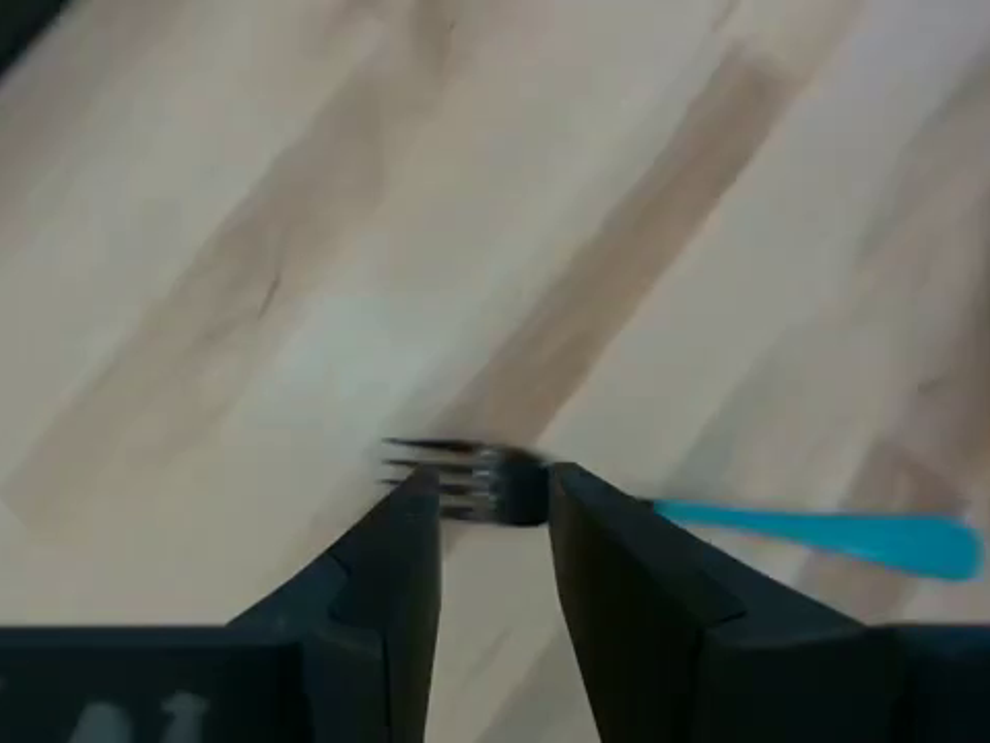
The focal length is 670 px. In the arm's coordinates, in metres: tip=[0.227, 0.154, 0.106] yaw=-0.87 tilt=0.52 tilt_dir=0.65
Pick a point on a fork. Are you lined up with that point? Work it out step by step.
Fork: pixel (493, 488)
Going straight down, the gripper lands at: (451, 495)
Offset right in the picture ≈ 0.014 m
Offset up in the picture ≈ 0.003 m
Picture right, in the arm's axes = (cos(yaw), sin(yaw)) = (cos(-0.87), sin(-0.87)) = (0.645, -0.764)
Picture up, in the arm's axes = (-sin(yaw), cos(yaw)) = (0.764, 0.645)
Move = offset right × picture right + offset up × picture up = 0.014 × (0.645, -0.764) + 0.003 × (0.764, 0.645) = (0.011, -0.009) m
Goal = tip + move = (0.227, 0.154) + (0.011, -0.009) = (0.238, 0.145) m
Length of the move = √(0.011² + (-0.009)²) = 0.014 m
Lined up (within 0.02 m)? 0.014 < 0.02, so yes
